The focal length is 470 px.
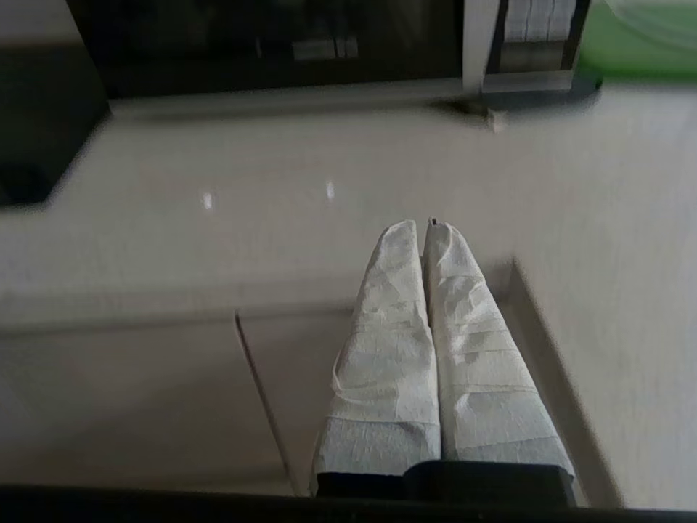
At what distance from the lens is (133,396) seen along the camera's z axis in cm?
41.1

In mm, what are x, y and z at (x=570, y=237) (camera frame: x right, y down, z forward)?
(170, -18, 349)

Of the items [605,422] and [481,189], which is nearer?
[605,422]

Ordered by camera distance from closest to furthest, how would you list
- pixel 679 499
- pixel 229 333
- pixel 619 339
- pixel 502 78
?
pixel 679 499, pixel 619 339, pixel 229 333, pixel 502 78

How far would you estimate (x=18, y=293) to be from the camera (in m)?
0.36

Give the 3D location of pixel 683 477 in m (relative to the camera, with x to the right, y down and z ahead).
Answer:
(0.167, 0.108, 0.222)

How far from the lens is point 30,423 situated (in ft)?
1.39

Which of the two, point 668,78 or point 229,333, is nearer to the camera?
point 229,333

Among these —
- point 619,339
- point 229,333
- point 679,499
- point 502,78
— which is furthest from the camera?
point 502,78

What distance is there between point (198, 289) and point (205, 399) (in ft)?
0.44

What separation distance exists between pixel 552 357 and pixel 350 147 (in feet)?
0.92

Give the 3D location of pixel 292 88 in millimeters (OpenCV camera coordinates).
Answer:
(-55, -174, 476)

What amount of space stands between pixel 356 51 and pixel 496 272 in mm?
261

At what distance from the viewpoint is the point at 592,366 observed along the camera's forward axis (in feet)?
0.88

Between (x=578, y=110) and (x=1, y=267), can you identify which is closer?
(x=1, y=267)

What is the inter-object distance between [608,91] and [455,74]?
195mm

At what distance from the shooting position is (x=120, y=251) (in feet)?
1.26

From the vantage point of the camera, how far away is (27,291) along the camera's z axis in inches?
14.24

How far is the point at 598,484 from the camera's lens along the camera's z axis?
0.23 metres

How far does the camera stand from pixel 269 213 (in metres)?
0.40

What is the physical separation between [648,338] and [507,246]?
0.367ft

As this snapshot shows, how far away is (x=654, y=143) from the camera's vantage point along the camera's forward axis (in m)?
0.43

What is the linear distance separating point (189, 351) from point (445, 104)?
1.205 feet
